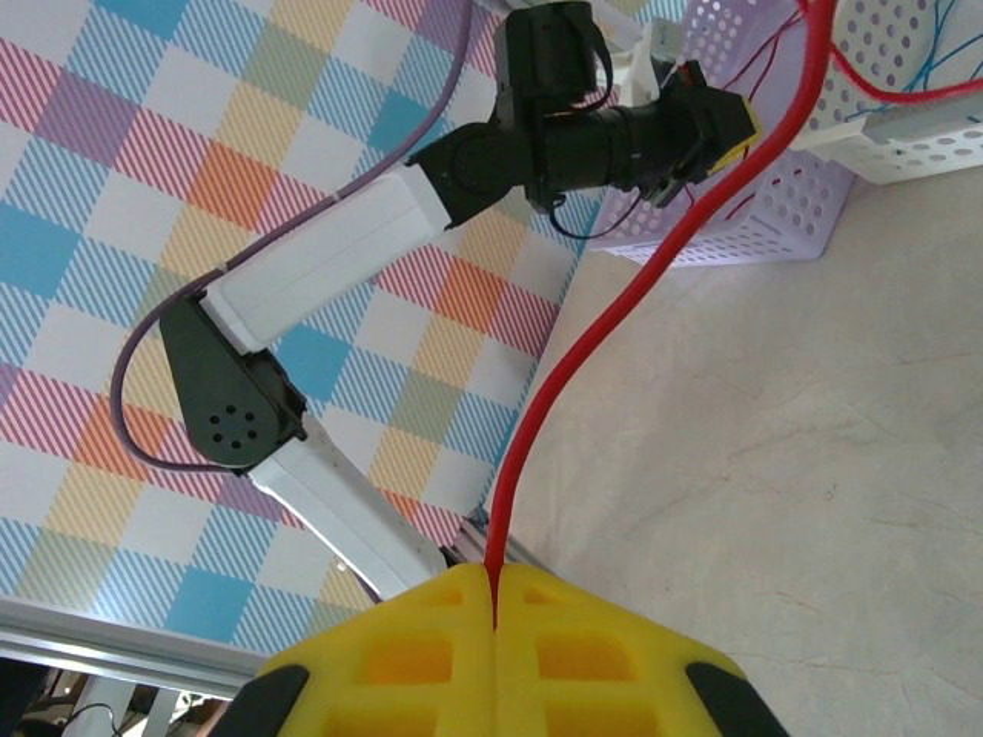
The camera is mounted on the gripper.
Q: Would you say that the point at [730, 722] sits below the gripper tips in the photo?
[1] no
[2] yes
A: [2] yes
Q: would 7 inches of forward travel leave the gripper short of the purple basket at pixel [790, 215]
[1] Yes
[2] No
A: [1] Yes
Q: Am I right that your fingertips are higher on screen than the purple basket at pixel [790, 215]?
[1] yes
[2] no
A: [2] no
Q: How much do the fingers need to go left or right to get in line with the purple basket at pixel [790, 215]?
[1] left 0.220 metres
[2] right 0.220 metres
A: [2] right 0.220 metres
